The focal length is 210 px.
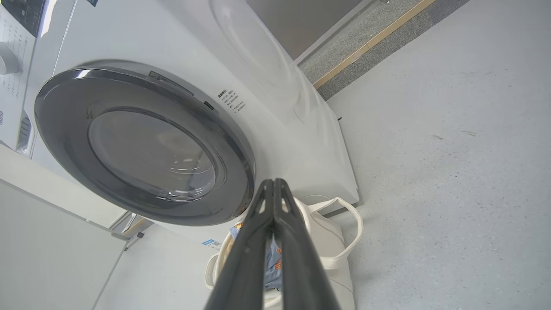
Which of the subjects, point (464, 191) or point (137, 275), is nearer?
point (464, 191)

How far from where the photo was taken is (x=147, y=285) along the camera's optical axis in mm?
1237

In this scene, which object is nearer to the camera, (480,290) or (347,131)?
(480,290)

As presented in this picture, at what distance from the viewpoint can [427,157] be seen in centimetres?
54.3

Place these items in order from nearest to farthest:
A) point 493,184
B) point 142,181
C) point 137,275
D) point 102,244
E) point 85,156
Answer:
point 493,184 < point 85,156 < point 142,181 < point 137,275 < point 102,244

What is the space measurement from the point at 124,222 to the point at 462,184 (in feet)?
8.39

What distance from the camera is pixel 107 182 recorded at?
1.831 feet

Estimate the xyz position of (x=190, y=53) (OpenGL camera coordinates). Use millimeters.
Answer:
(-134, 161, -337)

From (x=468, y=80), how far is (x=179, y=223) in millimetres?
949

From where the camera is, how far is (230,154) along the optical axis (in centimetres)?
42.5

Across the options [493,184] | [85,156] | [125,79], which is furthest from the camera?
[85,156]

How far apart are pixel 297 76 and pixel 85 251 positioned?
87.67 inches

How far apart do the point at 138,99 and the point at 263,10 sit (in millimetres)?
1010

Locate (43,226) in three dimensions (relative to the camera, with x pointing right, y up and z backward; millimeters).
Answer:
(-1824, -588, -1580)

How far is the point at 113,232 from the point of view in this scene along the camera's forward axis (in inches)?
76.07

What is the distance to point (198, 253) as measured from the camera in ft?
3.54

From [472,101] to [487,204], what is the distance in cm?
30.6

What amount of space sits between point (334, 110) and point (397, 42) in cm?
38.8

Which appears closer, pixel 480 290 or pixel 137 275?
pixel 480 290

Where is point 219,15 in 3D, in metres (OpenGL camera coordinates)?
(-0.110, 0.282, -0.426)

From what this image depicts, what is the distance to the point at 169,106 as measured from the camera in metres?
0.36

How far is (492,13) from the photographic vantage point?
0.66 meters

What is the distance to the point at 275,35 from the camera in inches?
46.22
